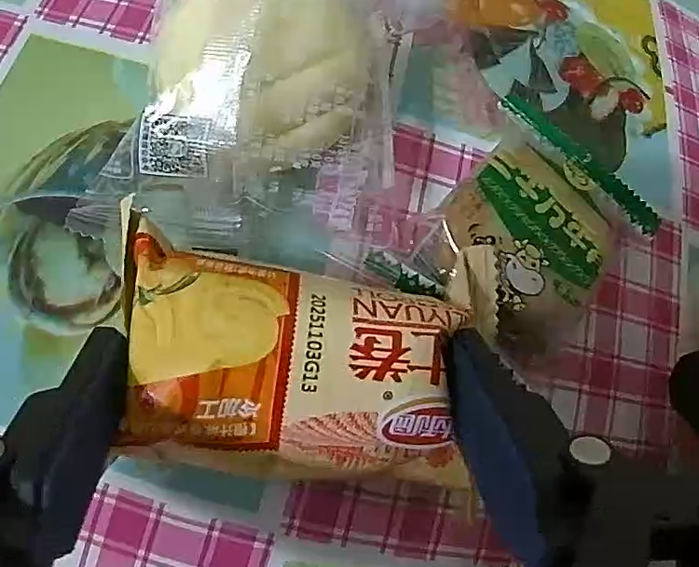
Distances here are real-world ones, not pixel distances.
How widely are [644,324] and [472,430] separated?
10.6 centimetres

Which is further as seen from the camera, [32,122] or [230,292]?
[32,122]

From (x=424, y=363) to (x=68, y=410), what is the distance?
6.6 centimetres

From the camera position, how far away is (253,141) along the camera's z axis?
127mm

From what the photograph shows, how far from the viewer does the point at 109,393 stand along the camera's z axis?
0.096 meters

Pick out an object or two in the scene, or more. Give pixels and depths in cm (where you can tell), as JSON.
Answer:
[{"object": "clear-wrapped pale bun", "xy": [266, 59]}, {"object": "orange-and-yellow cake packet", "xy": [283, 371], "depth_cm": 10.6}, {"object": "green-and-tan cake packet", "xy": [541, 236], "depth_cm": 15.0}]

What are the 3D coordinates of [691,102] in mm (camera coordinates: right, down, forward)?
(152, -71, 209)

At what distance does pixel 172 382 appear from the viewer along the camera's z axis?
10.3 centimetres

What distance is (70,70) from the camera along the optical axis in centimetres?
15.2

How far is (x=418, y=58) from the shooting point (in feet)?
0.588

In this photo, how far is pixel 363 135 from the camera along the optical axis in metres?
0.147

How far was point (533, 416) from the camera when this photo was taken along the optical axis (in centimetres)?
9.1

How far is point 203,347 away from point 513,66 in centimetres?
14.9

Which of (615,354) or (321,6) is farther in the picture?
(615,354)

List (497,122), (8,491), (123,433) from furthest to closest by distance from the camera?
(497,122) → (123,433) → (8,491)

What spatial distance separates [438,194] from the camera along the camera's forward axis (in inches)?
6.62

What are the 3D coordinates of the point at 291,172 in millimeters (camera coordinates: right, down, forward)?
(-14, -28, 140)

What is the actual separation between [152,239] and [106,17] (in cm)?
10.0
